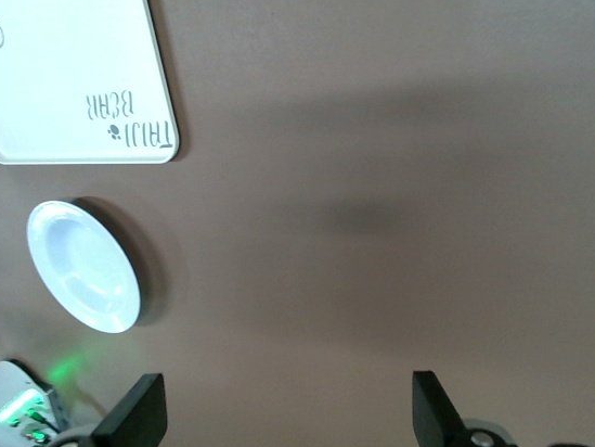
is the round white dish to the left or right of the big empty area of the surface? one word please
left
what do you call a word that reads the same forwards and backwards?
a palindrome
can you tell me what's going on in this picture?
a robot gripper is over a plain brownish surface with a round white dish and a white tray-like item with dark lettering on the left.
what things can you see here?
white round dish, white tray-like item with lettering, black gripper fingers, part of a device with green lights
The point at [73, 60] — depth? Measure in mm. Answer in a sentence.
The photo places the point at [73, 60] at a depth of 517 mm.
